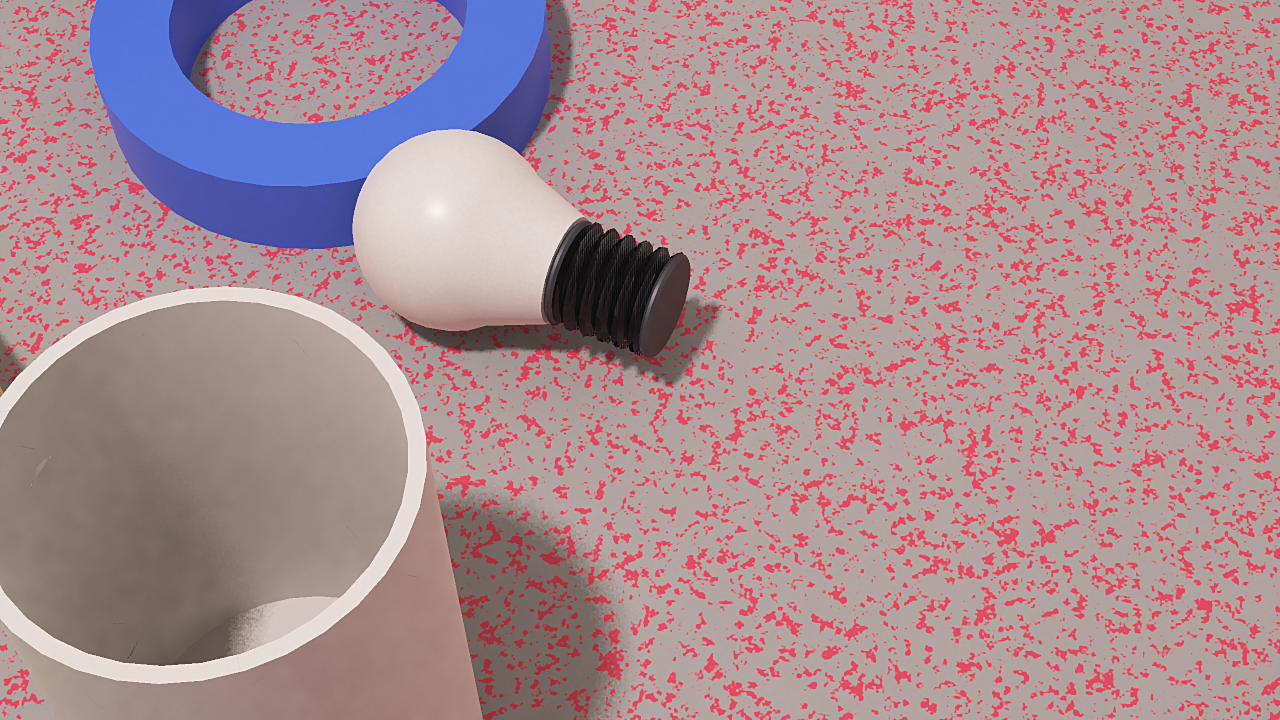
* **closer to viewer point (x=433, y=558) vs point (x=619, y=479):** point (x=433, y=558)
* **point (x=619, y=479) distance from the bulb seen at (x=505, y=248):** 59 millimetres
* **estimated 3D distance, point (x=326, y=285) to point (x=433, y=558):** 164 millimetres
